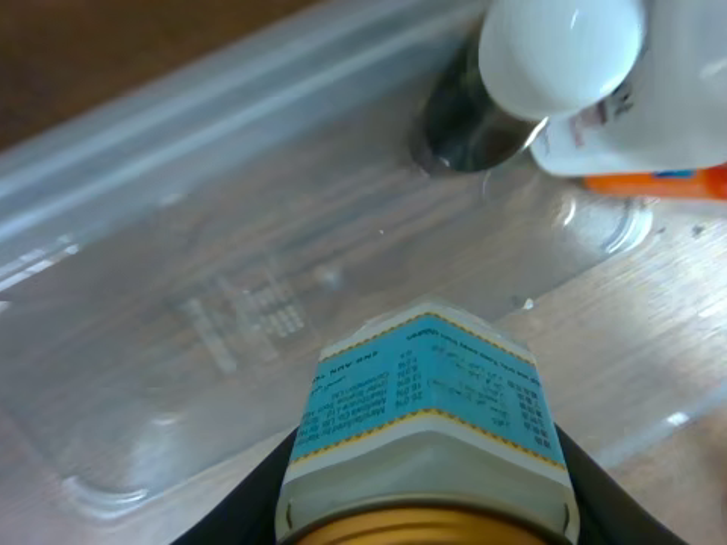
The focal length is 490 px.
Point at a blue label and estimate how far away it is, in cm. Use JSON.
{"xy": [424, 370], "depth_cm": 7.4}
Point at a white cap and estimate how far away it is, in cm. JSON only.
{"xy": [559, 44], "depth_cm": 9.9}
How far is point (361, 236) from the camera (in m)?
0.211
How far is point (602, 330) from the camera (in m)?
0.240
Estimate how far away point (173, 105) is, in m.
0.191
